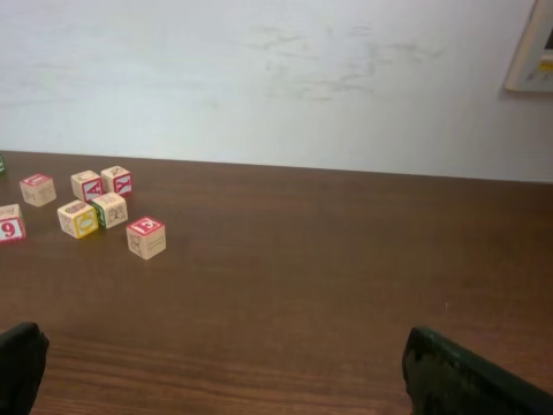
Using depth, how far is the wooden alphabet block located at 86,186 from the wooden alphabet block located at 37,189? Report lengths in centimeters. 6.2 centimeters.
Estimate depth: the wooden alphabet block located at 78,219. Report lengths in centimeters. 42.2 centimeters.
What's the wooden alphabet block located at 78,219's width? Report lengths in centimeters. 4.2 centimeters.
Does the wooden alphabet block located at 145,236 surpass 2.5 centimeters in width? Yes.
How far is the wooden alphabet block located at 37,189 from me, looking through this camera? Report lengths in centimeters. 48.2 centimeters.
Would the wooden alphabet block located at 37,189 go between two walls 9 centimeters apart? Yes.
